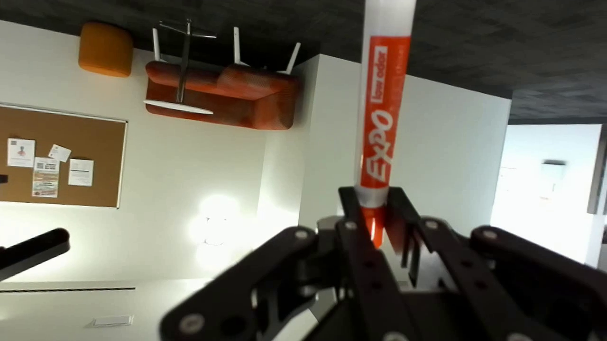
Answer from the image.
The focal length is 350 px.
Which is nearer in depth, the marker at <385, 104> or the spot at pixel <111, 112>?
the marker at <385, 104>

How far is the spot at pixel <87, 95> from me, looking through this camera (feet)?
about 13.6 ft

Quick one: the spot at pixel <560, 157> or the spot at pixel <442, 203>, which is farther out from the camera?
the spot at pixel <560, 157>

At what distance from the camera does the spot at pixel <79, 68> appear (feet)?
about 13.4 ft

